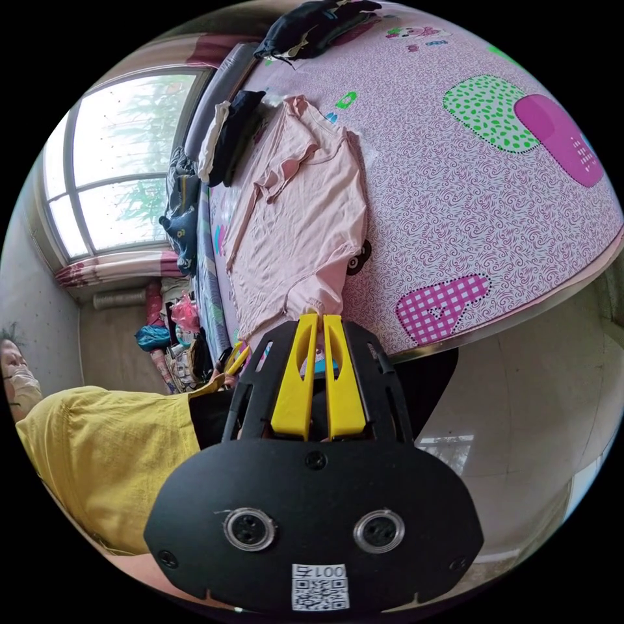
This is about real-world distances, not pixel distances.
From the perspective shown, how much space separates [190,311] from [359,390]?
166.5cm

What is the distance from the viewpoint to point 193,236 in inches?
39.76

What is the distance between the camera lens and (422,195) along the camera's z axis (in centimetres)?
15.0

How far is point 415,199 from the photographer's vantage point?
158 mm

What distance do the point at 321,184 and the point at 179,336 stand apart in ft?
6.124

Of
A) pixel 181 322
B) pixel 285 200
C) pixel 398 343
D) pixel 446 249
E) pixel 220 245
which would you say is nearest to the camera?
pixel 446 249

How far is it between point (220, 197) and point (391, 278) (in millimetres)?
889

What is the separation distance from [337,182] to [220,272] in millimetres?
729

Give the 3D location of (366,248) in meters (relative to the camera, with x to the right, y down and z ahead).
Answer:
(0.067, -0.088, 0.218)

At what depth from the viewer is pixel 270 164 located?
338 mm

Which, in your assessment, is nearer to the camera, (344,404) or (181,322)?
(344,404)

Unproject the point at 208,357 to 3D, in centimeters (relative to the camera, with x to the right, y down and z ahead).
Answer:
(-71.7, 26.6, 112.1)

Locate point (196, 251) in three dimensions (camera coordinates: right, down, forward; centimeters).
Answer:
(-79.3, -45.0, 104.7)

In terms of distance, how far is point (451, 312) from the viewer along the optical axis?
155mm

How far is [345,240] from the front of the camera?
229 mm

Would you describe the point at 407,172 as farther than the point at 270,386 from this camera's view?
Yes

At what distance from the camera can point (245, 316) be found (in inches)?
22.01

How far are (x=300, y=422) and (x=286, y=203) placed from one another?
1.242 ft

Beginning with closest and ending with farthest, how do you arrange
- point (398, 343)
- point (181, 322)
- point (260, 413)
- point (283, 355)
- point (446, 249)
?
1. point (260, 413)
2. point (283, 355)
3. point (446, 249)
4. point (398, 343)
5. point (181, 322)

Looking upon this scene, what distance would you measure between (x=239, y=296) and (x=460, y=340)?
0.599m

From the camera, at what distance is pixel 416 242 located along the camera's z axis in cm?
17.0

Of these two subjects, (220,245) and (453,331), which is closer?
(453,331)

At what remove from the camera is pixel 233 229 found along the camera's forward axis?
0.565m
